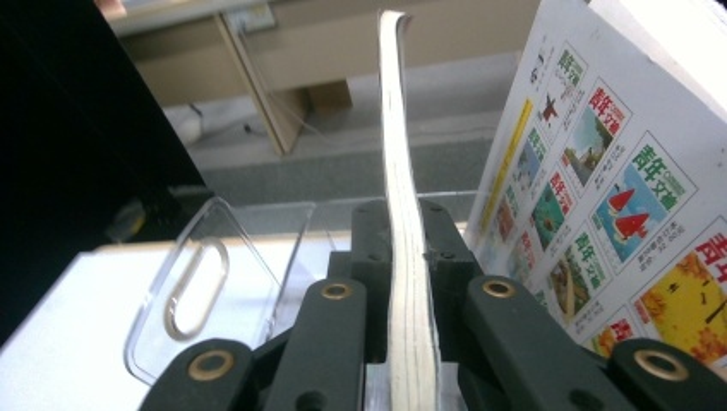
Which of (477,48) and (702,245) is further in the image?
(477,48)

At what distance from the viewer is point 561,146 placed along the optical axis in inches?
5.81

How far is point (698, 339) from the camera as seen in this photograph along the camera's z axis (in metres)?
0.081

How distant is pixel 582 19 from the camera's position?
0.139 m

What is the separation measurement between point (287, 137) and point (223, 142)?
1.522ft

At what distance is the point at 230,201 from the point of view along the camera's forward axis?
62.96 inches

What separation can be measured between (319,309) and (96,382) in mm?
433

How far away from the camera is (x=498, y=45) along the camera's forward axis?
133.8cm

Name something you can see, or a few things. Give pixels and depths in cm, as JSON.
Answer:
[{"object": "white-backed magazine", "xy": [600, 187], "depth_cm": 12.0}]

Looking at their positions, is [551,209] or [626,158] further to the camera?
[551,209]

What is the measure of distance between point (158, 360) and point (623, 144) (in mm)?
271

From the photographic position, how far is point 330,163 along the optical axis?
1.636 metres

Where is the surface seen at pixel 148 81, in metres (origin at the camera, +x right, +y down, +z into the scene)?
(-0.936, -0.546, 1.613)

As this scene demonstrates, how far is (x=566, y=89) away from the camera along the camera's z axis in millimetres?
147

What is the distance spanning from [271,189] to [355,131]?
0.491 m

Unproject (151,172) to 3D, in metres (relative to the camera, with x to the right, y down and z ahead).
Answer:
(-0.824, -0.134, 1.445)

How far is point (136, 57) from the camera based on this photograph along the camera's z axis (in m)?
1.532

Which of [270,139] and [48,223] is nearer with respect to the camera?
[48,223]
